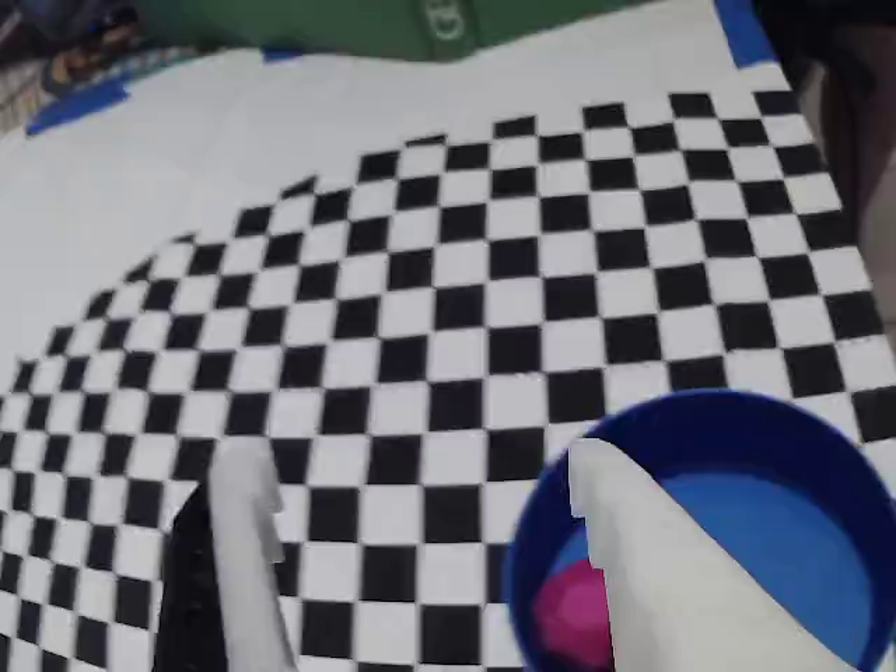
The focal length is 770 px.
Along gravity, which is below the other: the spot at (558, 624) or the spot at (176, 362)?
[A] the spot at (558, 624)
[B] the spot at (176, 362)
[B] the spot at (176, 362)
